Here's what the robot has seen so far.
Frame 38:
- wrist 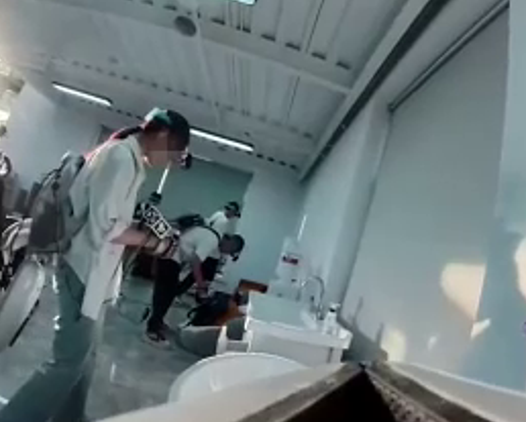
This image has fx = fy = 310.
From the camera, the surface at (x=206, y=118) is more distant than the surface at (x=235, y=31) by 1.67m.
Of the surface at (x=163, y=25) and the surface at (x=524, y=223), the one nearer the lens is the surface at (x=524, y=223).
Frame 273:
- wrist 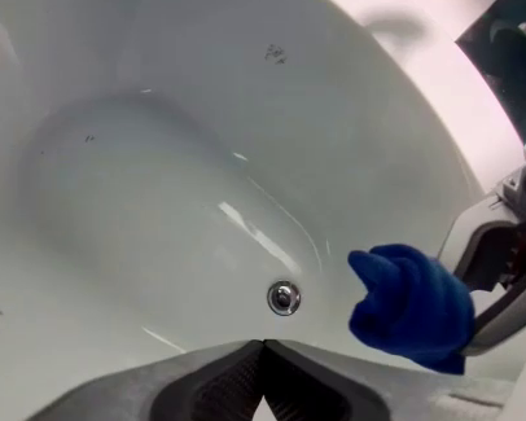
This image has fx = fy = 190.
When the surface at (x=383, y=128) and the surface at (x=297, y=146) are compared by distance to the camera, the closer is the surface at (x=383, y=128).
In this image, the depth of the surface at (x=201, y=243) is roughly 0.34m.
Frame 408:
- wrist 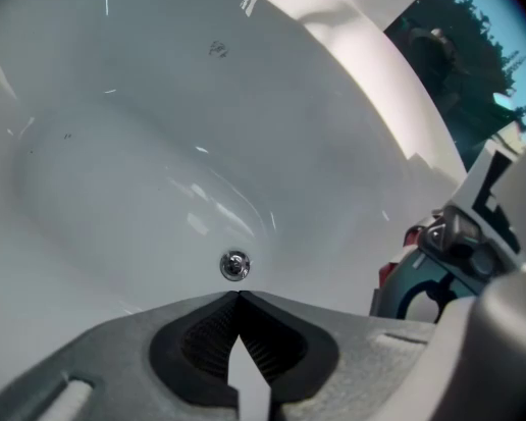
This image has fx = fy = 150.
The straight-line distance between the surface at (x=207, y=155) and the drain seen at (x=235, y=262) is 0.25m.
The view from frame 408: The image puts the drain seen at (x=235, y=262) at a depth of 0.32m.
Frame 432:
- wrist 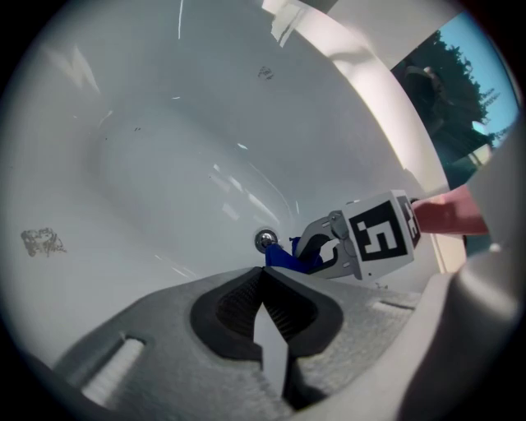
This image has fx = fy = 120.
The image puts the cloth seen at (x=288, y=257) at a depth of 0.22m.
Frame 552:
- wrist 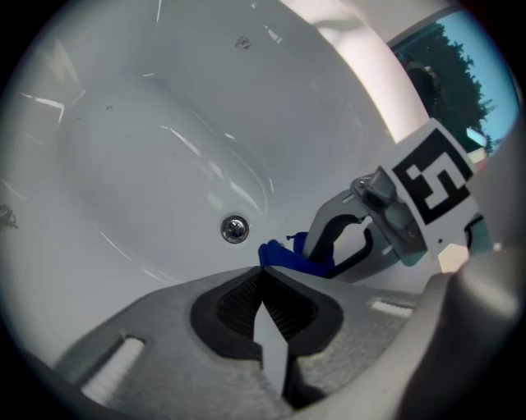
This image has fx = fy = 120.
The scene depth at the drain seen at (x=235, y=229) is 0.29m.
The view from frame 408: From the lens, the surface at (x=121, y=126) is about 0.26m away.
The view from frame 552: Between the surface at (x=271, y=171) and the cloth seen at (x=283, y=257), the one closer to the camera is the cloth seen at (x=283, y=257).
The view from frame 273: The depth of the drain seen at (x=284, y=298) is 0.34m.
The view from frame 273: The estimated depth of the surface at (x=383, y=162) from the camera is 0.31m.
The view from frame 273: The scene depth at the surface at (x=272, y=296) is 0.34m.
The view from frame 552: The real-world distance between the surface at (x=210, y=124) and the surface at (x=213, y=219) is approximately 0.25m.
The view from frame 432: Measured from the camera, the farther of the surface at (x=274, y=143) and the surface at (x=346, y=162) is the surface at (x=274, y=143).
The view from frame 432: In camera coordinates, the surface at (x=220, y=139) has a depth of 0.34m.
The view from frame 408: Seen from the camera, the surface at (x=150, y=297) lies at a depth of 0.22m.
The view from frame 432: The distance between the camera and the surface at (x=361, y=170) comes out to 0.26m.
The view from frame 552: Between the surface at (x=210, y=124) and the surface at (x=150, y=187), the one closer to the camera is the surface at (x=150, y=187).
